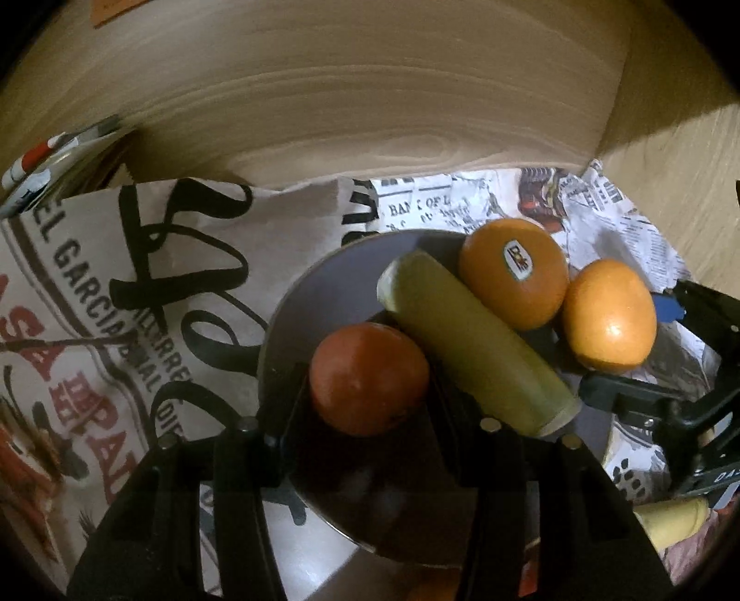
Looking at point (x=273, y=329) and point (x=521, y=184), the camera sits closer to point (x=273, y=329).
Along the camera's viewing axis, point (x=294, y=298) is 14.5 centimeters out.
The camera sees point (x=163, y=222) at a depth of 9.2 centimeters.
Along the camera's viewing axis, point (x=455, y=142) is 21.4 centimeters out.
The camera depth at point (x=261, y=111) is 14.5 centimeters.
Point (x=382, y=59) is at a depth of 14.2 centimeters.
